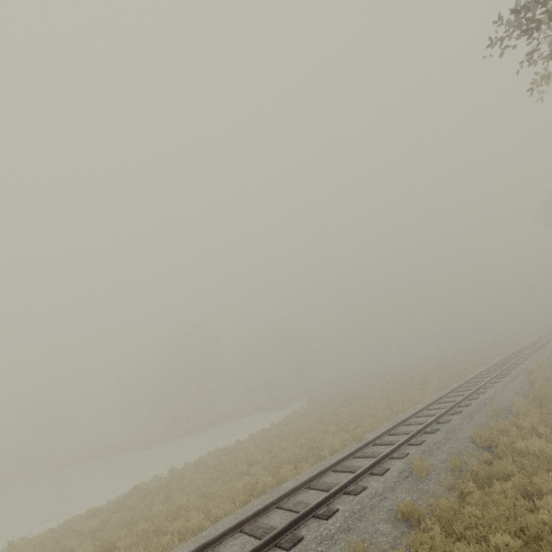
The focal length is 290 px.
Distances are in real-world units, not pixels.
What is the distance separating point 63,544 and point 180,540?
5.07 m

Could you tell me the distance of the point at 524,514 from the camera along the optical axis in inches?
229

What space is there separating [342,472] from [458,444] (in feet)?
12.9

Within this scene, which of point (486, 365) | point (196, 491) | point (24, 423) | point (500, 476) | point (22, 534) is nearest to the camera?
point (500, 476)

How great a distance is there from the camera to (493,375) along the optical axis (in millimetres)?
18519

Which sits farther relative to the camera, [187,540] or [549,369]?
[549,369]

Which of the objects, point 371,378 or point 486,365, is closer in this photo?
point 486,365

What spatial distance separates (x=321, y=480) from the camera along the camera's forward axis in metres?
9.35

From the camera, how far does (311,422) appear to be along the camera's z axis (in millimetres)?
22540

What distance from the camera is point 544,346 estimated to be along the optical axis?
25.5 meters

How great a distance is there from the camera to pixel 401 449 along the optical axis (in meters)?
10.1

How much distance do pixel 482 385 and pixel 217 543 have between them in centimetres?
1552

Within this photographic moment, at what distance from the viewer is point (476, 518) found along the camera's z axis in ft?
19.8

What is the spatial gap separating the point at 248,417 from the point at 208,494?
32847mm

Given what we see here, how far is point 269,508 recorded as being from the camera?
8126 mm

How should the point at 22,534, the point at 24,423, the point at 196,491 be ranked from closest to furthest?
1. the point at 196,491
2. the point at 22,534
3. the point at 24,423

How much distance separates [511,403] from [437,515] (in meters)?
8.67

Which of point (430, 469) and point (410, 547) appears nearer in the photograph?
point (410, 547)
